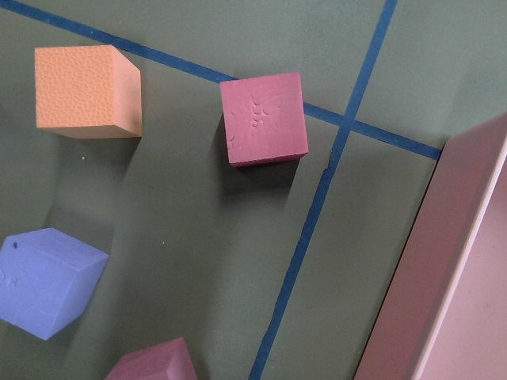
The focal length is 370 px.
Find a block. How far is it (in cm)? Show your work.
Location: (87, 85)
Edge pixels: (36, 93), (140, 90)
Apparent size = √((140 − 36)² + (93 − 90)²) = 104 px
True size ≈ 8.1 cm
Depth = focal length × true size / apparent size = 370 × 8.1 / 104 = 28.8 cm
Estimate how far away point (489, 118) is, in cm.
32.5
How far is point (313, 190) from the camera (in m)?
0.328
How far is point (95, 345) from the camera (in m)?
0.334
